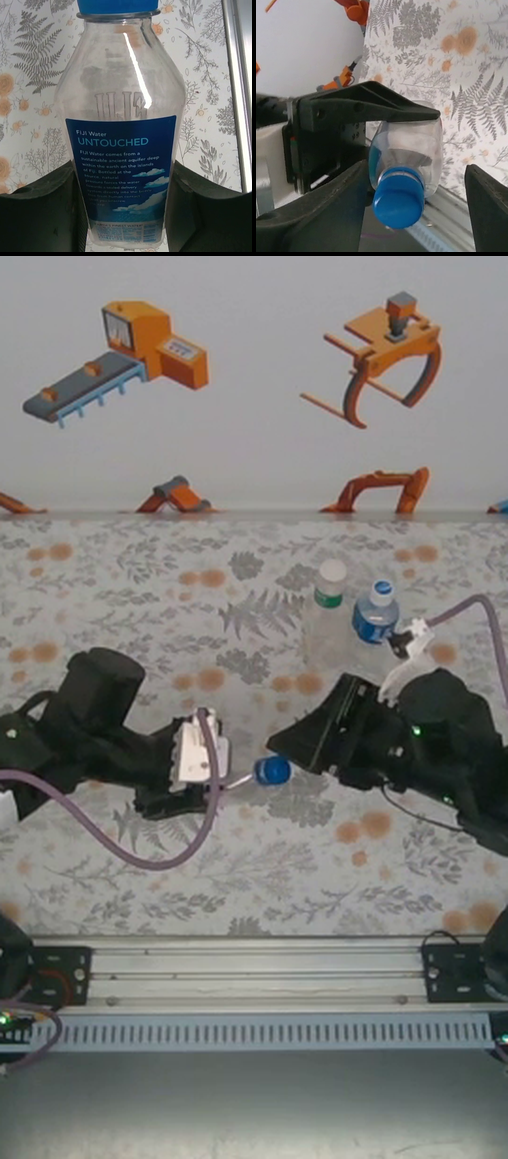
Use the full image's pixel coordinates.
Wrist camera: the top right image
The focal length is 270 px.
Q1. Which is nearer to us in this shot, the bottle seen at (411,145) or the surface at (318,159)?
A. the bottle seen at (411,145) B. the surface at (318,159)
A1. A

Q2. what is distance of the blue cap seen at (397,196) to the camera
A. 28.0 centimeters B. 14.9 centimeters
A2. B

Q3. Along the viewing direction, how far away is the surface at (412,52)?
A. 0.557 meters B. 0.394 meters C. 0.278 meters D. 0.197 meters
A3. A

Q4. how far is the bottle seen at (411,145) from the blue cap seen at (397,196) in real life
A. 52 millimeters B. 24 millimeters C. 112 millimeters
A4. A

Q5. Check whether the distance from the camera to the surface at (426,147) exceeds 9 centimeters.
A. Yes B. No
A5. A

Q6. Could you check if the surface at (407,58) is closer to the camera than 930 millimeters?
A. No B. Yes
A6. B

